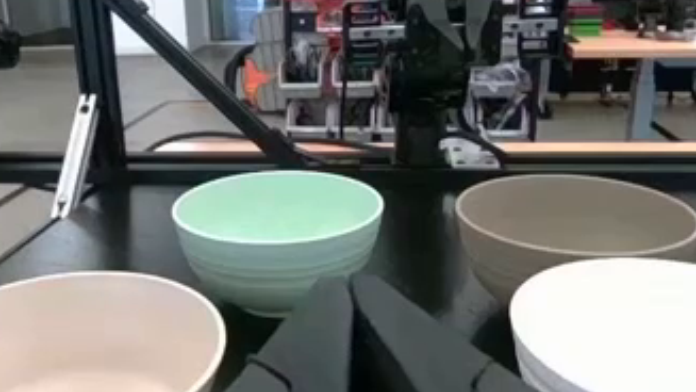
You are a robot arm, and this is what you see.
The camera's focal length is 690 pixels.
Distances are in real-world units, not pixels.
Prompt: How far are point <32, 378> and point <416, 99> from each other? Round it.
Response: 49 cm.

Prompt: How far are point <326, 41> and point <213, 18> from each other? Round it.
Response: 283 cm.

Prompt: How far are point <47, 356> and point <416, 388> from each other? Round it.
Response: 38 cm.

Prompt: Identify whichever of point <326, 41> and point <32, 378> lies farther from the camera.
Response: Point <326, 41>.

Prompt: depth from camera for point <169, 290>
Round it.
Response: 39 cm.

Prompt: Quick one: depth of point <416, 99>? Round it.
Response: 75 cm.

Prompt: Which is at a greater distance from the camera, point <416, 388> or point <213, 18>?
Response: Point <213, 18>.

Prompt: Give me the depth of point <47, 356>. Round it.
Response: 39 cm.

